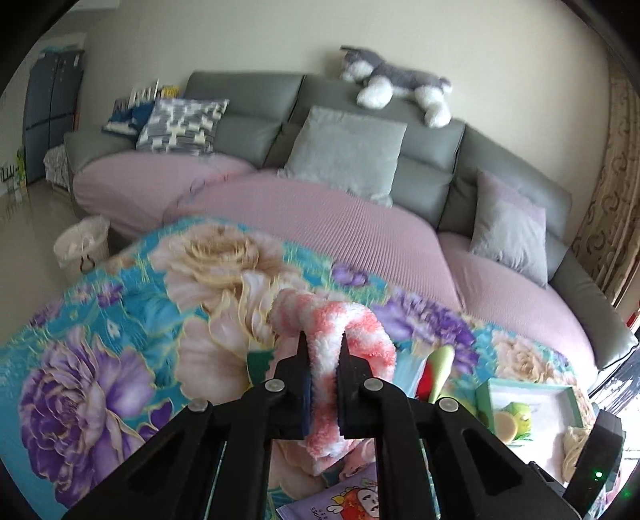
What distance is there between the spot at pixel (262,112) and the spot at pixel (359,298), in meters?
1.070 m.
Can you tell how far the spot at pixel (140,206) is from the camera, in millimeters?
570 mm.
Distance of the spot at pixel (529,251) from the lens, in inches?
25.9 in.
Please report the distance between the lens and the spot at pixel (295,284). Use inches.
14.3 in.
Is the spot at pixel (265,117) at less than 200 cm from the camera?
Yep.
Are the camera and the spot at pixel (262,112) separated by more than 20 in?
Yep.
